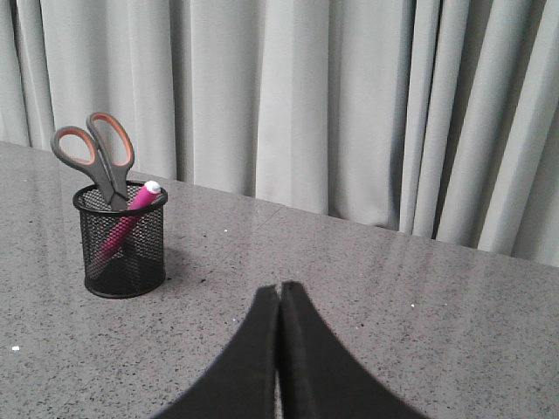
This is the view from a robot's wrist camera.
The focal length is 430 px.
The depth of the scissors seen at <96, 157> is 18.0 inches.
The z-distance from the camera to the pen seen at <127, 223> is 16.4 inches.
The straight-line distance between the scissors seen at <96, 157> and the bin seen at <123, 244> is 4.0 inches.
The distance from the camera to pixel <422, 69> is 23.7 inches.
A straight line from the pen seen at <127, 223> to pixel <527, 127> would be 20.7 inches long.
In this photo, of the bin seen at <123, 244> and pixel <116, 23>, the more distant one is pixel <116, 23>.
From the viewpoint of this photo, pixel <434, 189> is 25.9 inches away.
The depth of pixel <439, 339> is 16.8 inches.
